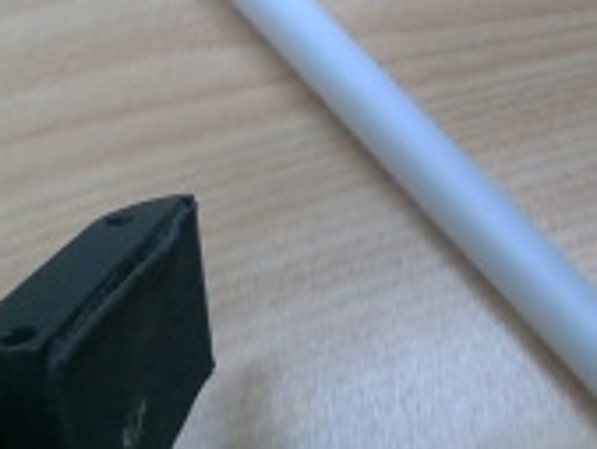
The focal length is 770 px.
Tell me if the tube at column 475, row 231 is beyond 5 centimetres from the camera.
Yes.
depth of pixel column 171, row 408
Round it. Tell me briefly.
Maybe 9 centimetres.
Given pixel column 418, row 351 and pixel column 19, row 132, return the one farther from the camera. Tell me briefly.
Pixel column 19, row 132, by depth.
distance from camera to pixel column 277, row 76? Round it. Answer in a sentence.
The depth is 15 centimetres.
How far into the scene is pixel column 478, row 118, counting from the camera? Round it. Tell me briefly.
Around 14 centimetres.
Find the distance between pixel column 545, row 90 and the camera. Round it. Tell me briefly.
Close to 15 centimetres.
